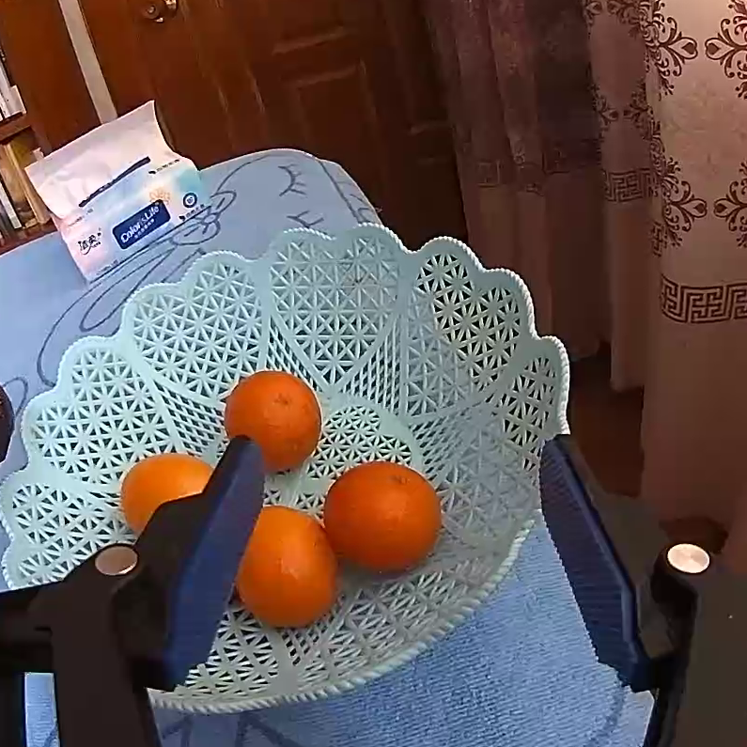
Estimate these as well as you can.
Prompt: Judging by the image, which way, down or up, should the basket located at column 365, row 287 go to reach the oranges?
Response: Down

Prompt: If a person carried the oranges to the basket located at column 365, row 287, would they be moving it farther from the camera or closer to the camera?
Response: Farther

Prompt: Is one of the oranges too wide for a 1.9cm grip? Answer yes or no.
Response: Yes

